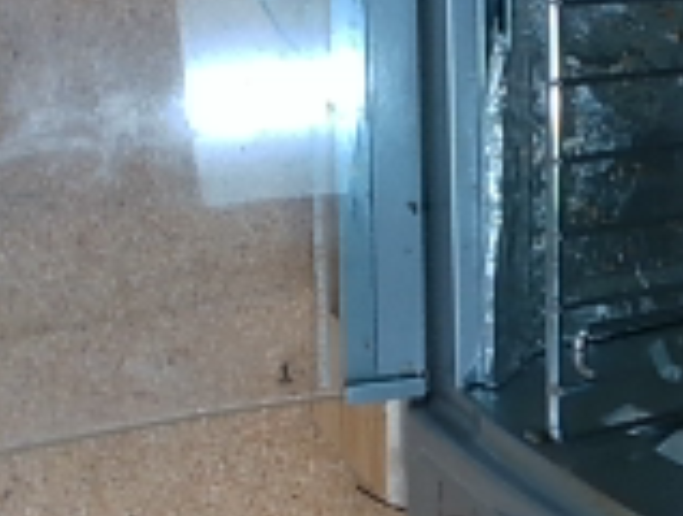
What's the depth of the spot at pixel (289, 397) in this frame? The spot at pixel (289, 397) sits about 44.0 cm away.
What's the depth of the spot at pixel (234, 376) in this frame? The spot at pixel (234, 376) sits about 43.1 cm away.
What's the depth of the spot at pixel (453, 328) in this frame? The spot at pixel (453, 328) sits about 35.6 cm away.
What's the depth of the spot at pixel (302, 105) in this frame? The spot at pixel (302, 105) sits about 41.2 cm away.
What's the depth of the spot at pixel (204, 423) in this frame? The spot at pixel (204, 423) sits about 43.3 cm away.
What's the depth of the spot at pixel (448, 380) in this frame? The spot at pixel (448, 380) sits about 36.2 cm away.
